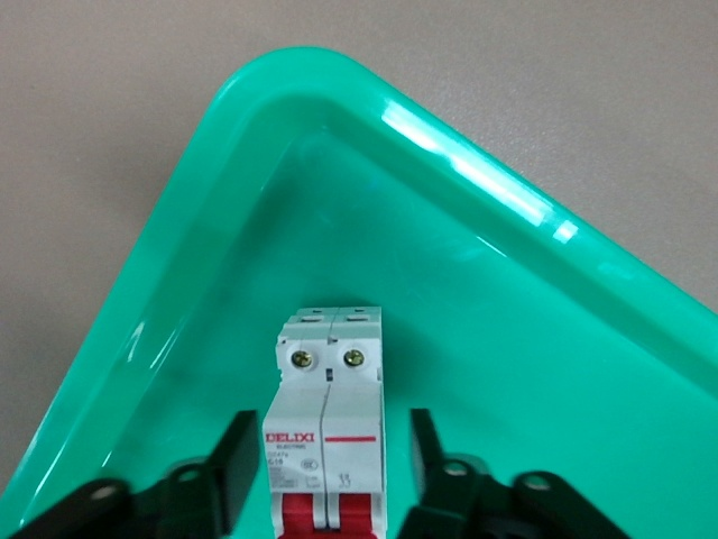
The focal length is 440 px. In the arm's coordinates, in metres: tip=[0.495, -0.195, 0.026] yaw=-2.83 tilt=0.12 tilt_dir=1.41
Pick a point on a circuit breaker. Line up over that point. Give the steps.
Circuit breaker: at (328, 431)
Where the gripper would land: (333, 429)
Gap right in the picture ≈ 0.002 m
Gap up in the picture ≈ 0.017 m
Picture right, in the arm's axes = (cos(yaw), sin(yaw)) = (cos(-2.83), sin(-2.83)) = (-0.952, -0.307)
Picture up, in the arm's axes = (-sin(yaw), cos(yaw)) = (0.307, -0.952)
Move = gap right × picture right + gap up × picture up = 0.002 × (-0.952, -0.307) + 0.017 × (0.307, -0.952) = (0.003, -0.017) m
Goal = tip + move = (0.495, -0.195) + (0.003, -0.017) = (0.498, -0.212) m
Length of the move = √(0.003² + (-0.017)²) = 0.017 m
Already lined up (within 0.02 m)? 0.017 < 0.02, so yes
